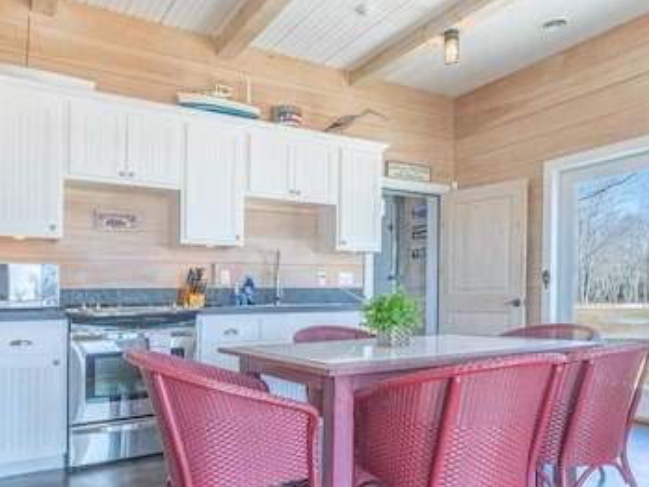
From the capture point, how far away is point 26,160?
327cm

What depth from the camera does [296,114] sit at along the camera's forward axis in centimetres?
449

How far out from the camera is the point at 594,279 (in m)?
4.67

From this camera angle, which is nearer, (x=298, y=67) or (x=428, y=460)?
(x=428, y=460)

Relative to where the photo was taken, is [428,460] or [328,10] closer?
[428,460]

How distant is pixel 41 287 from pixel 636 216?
174 inches

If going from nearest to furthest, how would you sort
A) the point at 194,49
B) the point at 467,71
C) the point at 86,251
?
1. the point at 86,251
2. the point at 194,49
3. the point at 467,71

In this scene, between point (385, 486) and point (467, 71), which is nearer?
point (385, 486)

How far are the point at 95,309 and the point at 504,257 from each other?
3583 millimetres

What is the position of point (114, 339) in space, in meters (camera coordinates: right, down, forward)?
(-1.26, 0.58, 3.16)

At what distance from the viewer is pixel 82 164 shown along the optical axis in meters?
3.45

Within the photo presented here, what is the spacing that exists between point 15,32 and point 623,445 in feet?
13.6

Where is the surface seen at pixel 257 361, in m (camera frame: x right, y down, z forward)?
(-0.27, 0.47, 2.10)

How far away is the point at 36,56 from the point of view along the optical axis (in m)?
3.70

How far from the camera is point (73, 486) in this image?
106 inches

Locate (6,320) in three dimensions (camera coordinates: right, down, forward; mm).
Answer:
(-1754, 427, 2881)

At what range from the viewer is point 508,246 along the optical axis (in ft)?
16.8

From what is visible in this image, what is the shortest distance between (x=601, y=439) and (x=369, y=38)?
354cm

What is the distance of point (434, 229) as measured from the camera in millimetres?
5825

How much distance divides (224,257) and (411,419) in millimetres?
2927

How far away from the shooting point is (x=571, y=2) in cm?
417

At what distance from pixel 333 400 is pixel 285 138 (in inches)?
115

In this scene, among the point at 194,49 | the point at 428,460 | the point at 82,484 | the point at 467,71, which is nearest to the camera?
the point at 428,460
